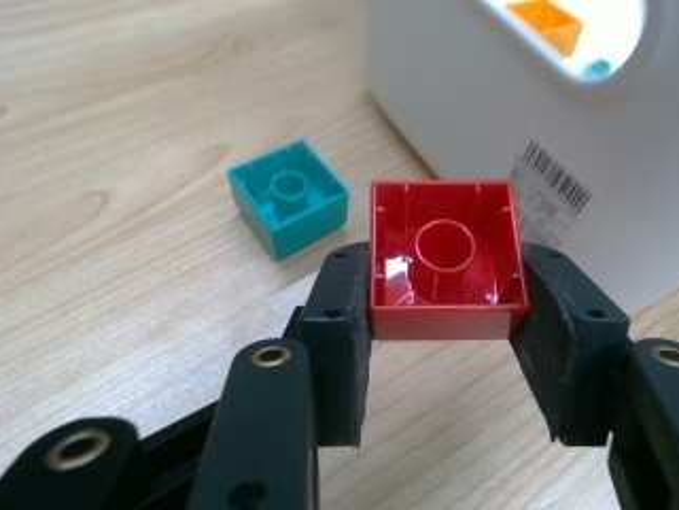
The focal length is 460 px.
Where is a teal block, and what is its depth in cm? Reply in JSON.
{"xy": [289, 194], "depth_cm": 17.1}
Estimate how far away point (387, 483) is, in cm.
13.9
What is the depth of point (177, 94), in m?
0.209
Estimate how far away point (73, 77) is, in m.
0.206
